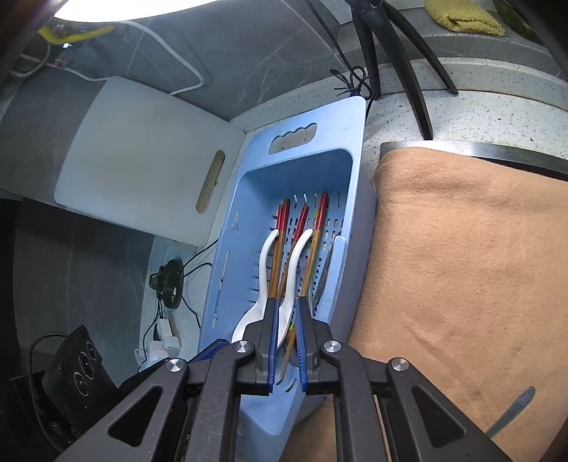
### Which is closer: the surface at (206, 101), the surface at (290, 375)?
The surface at (290, 375)

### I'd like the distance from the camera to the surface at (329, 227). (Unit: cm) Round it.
25 cm

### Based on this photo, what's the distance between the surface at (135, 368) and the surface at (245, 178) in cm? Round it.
78 cm

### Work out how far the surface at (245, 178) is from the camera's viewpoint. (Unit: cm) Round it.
28 cm

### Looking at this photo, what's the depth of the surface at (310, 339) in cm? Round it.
9 cm

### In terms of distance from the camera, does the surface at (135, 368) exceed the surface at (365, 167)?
Yes

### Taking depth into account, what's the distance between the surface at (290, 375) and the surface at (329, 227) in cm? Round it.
18 cm

